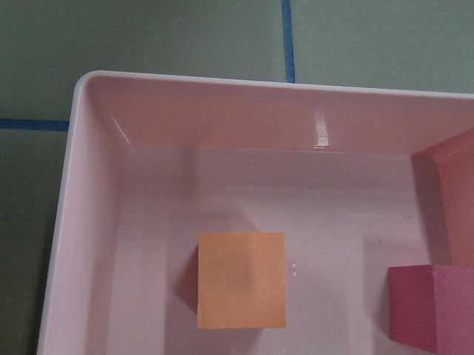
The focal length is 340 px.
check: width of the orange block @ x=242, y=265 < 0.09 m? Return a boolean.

true

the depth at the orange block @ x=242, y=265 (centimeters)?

About 23.8 cm.

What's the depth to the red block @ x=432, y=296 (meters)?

Maybe 0.253 m.

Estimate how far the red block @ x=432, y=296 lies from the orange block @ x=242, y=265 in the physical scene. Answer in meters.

The distance is about 0.143 m.

